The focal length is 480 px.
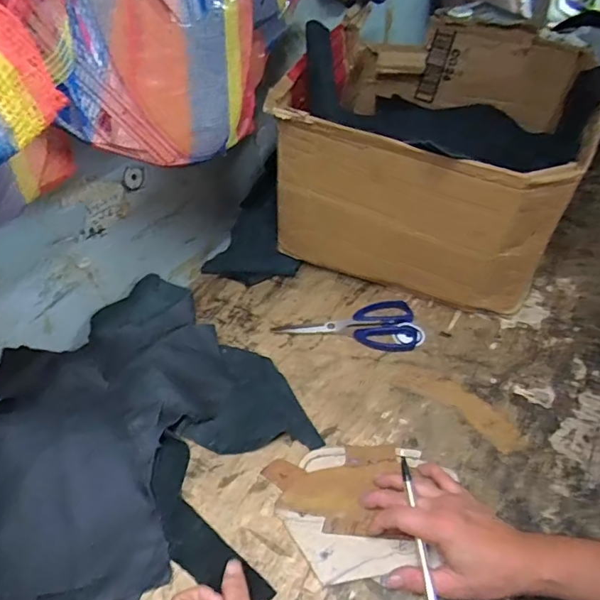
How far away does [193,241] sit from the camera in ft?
2.380

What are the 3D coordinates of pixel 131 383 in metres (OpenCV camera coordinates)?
(-0.193, 0.095, 0.542)

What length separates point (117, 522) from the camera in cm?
45.8

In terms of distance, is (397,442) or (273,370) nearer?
(397,442)

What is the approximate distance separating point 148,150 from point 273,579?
15.52 inches

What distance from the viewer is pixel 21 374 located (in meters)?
0.546

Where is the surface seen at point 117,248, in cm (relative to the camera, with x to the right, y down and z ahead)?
(-23.5, -6.6, 61.3)

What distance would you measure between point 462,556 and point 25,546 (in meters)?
0.394

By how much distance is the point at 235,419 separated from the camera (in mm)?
542

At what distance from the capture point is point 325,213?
2.085ft

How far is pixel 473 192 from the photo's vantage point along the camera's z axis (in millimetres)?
513

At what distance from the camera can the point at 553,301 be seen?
2.190 ft

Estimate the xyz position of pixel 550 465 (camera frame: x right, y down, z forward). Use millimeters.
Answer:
(250, 166, 494)

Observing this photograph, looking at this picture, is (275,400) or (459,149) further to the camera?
(459,149)

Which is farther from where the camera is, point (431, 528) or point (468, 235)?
point (468, 235)

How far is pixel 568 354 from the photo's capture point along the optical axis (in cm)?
59.8

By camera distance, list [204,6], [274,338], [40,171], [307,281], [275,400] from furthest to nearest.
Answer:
1. [307,281]
2. [274,338]
3. [275,400]
4. [204,6]
5. [40,171]

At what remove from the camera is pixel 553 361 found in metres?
0.592

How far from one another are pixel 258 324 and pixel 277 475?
0.740 feet

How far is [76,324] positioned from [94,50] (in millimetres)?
335

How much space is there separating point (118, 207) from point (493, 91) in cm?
61.9

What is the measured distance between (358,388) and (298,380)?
0.237 feet

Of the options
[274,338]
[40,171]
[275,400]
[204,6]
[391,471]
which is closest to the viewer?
[40,171]
